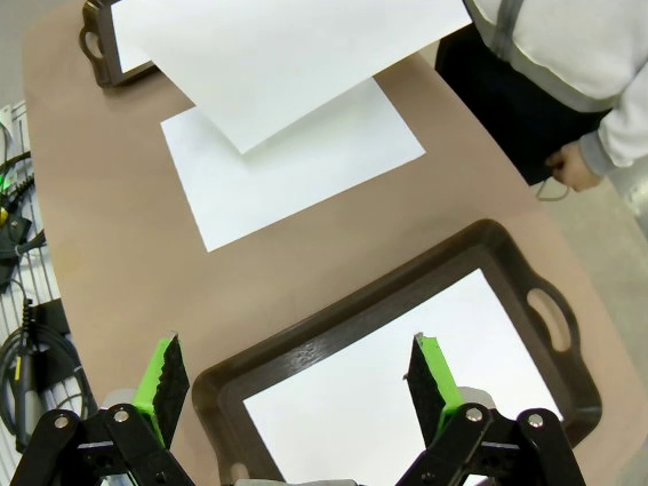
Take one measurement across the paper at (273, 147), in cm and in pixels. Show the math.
Actual size: about 29.3 cm
Edges: (184, 187), (385, 97)
Size in pixels = sqrt((385 - 184)^2 + (187 - 97)^2) = 220 px
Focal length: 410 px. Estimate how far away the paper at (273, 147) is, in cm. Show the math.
Distance from the camera = focal length * actual size / size in pixels = 410 * 29.3 / 220 = 54.6 cm
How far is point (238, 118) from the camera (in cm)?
39.5
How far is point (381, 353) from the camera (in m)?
0.413
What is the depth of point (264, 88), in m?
0.382
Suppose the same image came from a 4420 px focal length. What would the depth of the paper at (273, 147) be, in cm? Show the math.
Distance from the camera = focal length * actual size / size in pixels = 4420 * 29.3 / 220 = 588.7 cm
